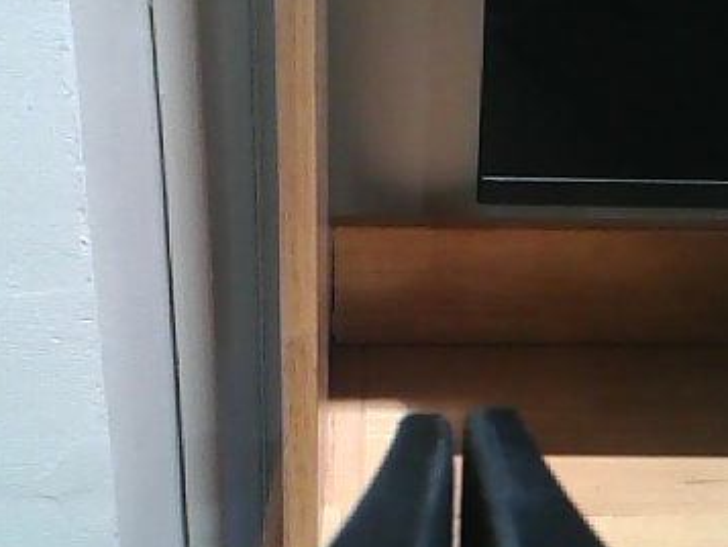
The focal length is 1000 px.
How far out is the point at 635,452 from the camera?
1.771 feet

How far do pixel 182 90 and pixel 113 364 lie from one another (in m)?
0.118

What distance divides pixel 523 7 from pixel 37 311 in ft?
0.738

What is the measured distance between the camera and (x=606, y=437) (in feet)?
1.816

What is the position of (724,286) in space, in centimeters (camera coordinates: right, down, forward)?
(23.2, 0.9, 63.3)

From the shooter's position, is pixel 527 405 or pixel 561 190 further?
pixel 527 405

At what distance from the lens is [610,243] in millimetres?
622

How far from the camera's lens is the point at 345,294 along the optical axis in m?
0.640

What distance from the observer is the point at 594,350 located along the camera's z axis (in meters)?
0.646

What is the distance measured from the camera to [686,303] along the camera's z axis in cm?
63.8

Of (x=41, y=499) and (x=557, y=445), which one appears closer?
(x=41, y=499)

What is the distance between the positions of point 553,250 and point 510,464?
535 millimetres

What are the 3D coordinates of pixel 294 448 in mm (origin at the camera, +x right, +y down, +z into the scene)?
(-29, 72, 425)

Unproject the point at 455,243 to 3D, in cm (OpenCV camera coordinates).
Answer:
(5.7, -1.8, 62.4)

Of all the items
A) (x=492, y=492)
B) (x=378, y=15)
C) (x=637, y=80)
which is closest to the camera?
(x=492, y=492)

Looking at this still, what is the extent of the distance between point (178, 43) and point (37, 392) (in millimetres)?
151

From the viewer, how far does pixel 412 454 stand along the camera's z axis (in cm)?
10.3

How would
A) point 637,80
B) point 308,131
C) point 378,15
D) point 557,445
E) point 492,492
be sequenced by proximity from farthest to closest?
1. point 378,15
2. point 557,445
3. point 637,80
4. point 308,131
5. point 492,492

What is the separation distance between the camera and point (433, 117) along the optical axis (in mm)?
638

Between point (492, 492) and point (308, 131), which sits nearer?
point (492, 492)

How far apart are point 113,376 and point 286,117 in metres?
0.127

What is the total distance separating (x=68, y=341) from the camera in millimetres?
397

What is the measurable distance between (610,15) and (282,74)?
0.470ft
